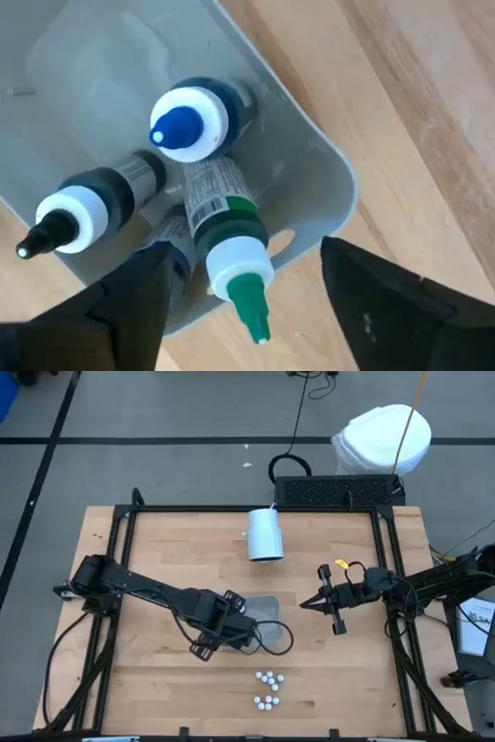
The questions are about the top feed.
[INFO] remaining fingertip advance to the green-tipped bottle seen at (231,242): 13 mm
